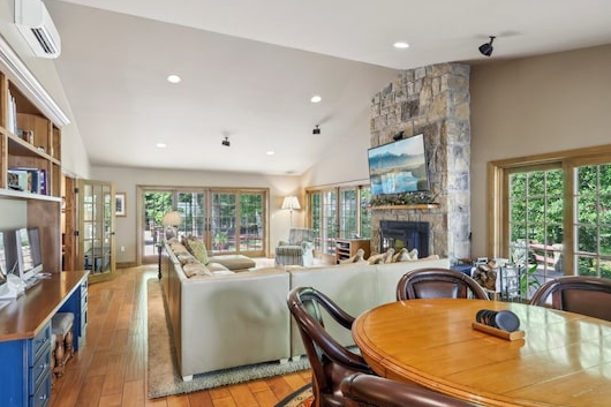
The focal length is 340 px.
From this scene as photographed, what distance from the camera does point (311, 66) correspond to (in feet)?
16.4

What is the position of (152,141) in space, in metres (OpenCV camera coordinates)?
(-3.03, -1.23, 6.86)

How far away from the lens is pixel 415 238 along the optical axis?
494 cm

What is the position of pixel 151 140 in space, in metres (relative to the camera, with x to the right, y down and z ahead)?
(-3.03, -1.24, 6.81)

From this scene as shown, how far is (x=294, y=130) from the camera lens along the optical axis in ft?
22.8

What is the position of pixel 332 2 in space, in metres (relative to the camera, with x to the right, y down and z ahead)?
(0.20, -1.49, 2.61)

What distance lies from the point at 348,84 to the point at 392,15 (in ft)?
9.22

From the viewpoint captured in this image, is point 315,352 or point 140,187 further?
point 140,187

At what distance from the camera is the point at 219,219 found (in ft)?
29.9

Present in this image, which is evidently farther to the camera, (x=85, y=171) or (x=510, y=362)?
(x=85, y=171)

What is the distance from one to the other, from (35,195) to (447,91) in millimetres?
4577

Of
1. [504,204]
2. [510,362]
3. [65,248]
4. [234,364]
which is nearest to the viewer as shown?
[510,362]

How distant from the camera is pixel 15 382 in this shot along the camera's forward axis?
5.42 ft

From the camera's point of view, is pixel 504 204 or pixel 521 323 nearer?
pixel 521 323

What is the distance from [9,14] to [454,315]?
3.68m

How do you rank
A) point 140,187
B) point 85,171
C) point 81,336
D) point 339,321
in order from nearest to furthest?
point 339,321
point 81,336
point 85,171
point 140,187

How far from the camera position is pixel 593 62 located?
353 cm

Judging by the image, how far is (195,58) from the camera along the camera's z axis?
14.9 feet

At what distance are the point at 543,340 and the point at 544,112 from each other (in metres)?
3.45

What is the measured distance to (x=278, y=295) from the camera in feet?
9.17

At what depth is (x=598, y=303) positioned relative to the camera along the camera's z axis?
197 cm

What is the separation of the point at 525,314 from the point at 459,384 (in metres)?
1.04

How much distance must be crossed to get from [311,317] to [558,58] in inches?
162
